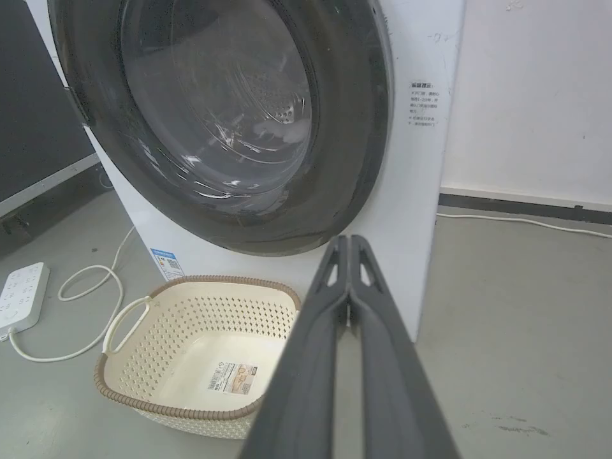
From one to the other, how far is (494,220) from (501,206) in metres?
0.05

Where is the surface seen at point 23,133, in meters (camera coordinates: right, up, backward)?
(-0.862, 0.294, -1.008)

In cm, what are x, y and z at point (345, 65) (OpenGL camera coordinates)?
(3.7, 15.5, -29.2)

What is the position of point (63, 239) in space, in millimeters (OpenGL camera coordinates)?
(-808, -33, -1109)

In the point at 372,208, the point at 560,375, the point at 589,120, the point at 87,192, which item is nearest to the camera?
the point at 372,208

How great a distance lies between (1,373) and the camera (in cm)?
70.0

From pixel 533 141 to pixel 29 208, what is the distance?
5.395 feet

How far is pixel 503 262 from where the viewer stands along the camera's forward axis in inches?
29.15

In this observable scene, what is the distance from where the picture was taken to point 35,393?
65.1 cm

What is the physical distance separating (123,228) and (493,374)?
3.782 ft

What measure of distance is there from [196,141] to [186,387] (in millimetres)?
452

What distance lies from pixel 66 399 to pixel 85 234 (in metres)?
0.64

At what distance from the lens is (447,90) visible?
0.31 m

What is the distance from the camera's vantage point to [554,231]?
80.3 cm

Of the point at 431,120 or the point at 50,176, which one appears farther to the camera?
the point at 50,176

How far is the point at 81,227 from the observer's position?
116.3cm

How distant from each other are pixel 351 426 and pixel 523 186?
0.77 metres

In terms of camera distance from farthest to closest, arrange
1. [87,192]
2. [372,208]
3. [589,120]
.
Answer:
[87,192], [589,120], [372,208]

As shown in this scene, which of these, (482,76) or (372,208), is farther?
(482,76)

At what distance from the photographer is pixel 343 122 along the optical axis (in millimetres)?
326

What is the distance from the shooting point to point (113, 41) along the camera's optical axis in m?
0.45

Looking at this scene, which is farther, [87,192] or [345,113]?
[87,192]

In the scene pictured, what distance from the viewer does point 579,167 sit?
2.407 feet
